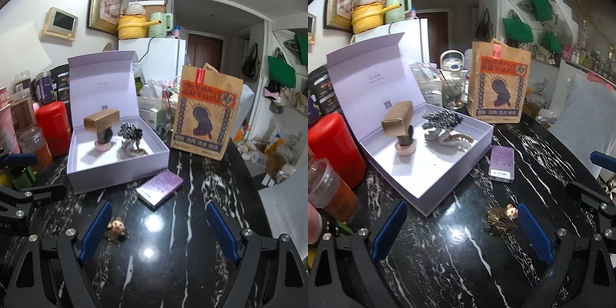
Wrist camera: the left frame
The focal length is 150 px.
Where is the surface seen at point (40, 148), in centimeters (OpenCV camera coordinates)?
(-29.3, -1.8, 29.4)

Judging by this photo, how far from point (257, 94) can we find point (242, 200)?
6.231 feet

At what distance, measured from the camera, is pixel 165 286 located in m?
0.140

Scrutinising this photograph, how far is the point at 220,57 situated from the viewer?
9.484 ft

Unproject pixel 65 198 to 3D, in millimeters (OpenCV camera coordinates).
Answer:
(-193, 93, 264)

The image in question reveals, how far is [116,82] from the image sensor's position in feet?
1.441

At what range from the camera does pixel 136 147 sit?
0.416 meters

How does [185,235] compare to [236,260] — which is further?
[185,235]

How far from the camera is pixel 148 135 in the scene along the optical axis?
0.426 m

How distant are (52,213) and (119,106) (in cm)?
36.7

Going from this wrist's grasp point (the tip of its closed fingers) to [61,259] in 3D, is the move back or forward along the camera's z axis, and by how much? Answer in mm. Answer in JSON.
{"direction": "back", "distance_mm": 81}

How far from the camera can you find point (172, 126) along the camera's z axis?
0.520 meters

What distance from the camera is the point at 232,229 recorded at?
71 millimetres

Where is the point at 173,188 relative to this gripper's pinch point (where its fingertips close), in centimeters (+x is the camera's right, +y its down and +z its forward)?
(3.1, 2.5, 15.5)

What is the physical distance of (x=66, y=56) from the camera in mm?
515

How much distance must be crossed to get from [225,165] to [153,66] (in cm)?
92.8

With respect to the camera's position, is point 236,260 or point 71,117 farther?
point 71,117

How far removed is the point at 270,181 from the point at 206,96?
53.91 inches

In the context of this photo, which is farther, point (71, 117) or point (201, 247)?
point (71, 117)

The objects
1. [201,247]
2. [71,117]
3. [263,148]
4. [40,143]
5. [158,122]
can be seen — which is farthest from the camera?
[263,148]

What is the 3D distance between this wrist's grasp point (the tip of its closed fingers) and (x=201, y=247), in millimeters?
145

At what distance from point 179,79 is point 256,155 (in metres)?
1.422

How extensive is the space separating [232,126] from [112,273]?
397 mm

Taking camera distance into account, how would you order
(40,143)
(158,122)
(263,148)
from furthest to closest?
1. (263,148)
2. (158,122)
3. (40,143)

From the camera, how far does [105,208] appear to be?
10.2cm

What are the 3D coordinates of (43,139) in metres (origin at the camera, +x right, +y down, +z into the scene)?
(-0.293, -0.042, 0.302)

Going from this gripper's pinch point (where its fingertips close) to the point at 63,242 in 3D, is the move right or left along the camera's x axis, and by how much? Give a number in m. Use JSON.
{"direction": "left", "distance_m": 0.057}
